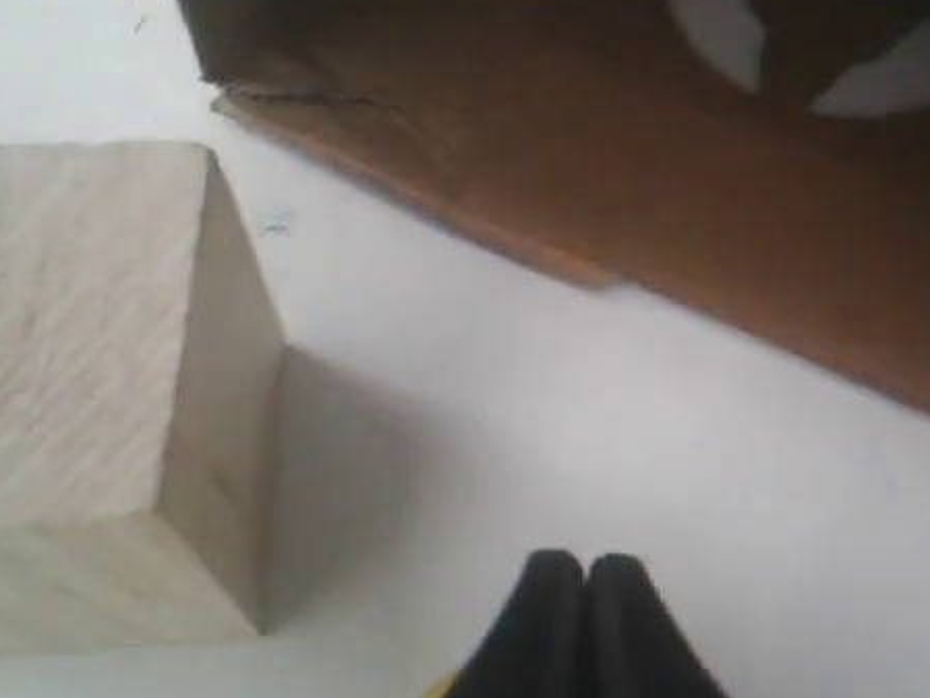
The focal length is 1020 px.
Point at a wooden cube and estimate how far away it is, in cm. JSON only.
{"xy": [69, 384], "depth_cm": 13.7}
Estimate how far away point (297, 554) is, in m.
0.189
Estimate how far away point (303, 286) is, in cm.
21.8
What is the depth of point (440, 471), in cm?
19.9
